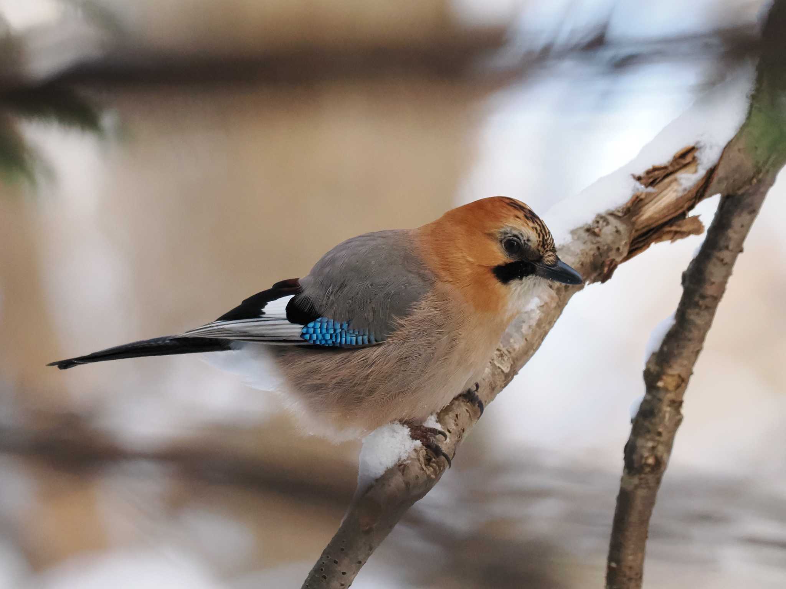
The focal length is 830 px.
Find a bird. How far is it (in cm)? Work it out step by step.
Position in the image: (383, 322)
Edges: (53, 365), (563, 263)
Apparent size = √((563 - 53)² + (365 - 263)²) = 520 px
Actual size ≈ 29.0 cm
Depth = focal length × actual size / apparent size = 830 × 29.0 / 520 = 46.3 cm
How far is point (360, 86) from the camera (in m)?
0.511
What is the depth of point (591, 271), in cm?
52.1
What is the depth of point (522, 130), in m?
0.546
